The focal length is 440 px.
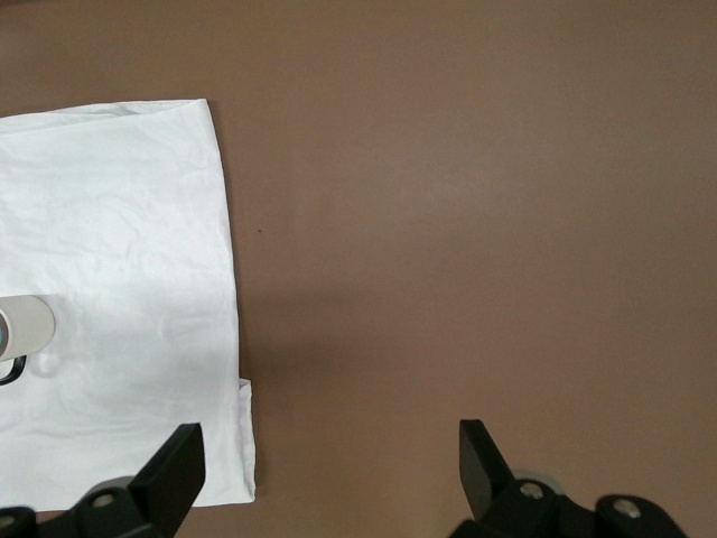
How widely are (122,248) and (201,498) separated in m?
0.392

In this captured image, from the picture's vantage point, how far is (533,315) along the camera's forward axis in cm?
63.0

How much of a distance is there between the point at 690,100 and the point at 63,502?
3.569 ft

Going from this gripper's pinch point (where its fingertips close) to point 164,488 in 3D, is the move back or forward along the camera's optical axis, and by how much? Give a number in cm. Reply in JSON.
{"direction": "back", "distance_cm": 4.5}

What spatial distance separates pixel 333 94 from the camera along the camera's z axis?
613mm

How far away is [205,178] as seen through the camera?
2.048 feet

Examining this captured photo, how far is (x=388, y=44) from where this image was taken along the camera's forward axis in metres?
0.605

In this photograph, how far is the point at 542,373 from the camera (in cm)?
63.6

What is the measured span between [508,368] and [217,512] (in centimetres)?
50.3

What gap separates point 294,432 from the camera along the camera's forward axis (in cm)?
65.9

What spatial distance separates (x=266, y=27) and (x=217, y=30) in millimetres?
69

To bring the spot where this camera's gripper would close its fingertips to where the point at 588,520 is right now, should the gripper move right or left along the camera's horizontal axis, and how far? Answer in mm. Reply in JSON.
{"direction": "right", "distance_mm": 63}

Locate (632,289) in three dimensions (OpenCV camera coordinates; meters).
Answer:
(0.392, 0.027, 0.621)

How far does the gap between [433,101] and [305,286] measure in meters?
0.321

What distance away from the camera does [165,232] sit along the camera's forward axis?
2.071ft

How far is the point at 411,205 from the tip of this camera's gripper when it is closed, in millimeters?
491

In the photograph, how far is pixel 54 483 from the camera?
65.4cm

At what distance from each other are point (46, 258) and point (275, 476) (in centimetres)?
47.2

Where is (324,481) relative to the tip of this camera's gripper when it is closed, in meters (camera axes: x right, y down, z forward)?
(-0.046, 0.264, 0.500)

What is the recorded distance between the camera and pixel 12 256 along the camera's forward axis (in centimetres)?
62.7

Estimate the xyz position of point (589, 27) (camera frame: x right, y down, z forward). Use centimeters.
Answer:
(31.6, -33.6, 59.3)

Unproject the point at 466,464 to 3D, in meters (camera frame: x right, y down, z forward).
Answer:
(0.034, 0.063, 0.141)
